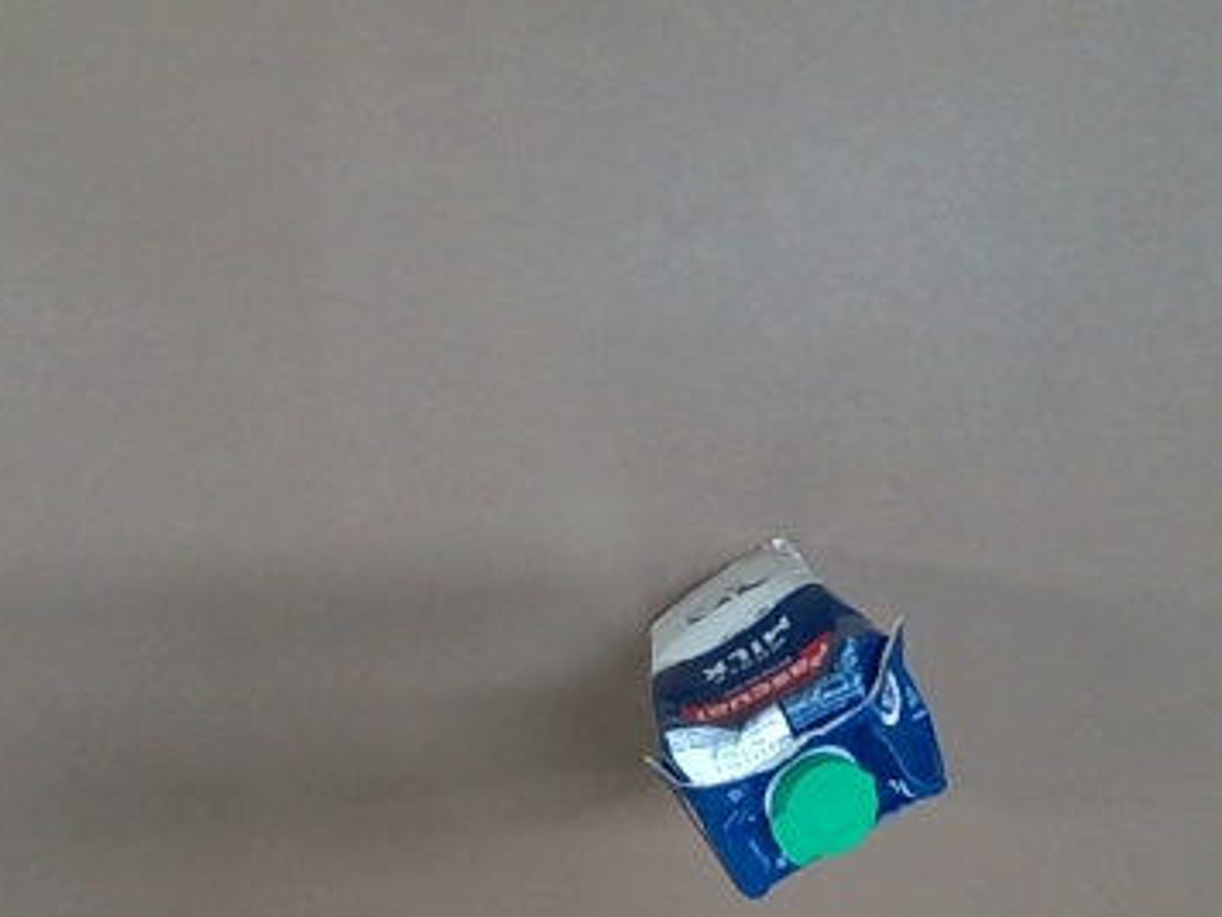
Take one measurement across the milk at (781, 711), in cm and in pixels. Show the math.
Physical size ≈ 8.6 cm
Endpoints: (666, 785), (901, 636)
Size in pixels = √((901 - 666)² + (785 - 636)²) = 278 px
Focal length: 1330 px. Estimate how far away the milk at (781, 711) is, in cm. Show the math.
Depth = focal length · physical size / size in pixels = 1330 · 8.6 / 278 = 41.1 cm
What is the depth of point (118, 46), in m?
0.56
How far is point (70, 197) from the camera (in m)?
0.58
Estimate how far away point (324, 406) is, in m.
0.59
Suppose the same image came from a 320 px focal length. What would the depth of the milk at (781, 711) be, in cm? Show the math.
Depth = focal length · physical size / size in pixels = 320 · 8.6 / 278 = 9.9 cm
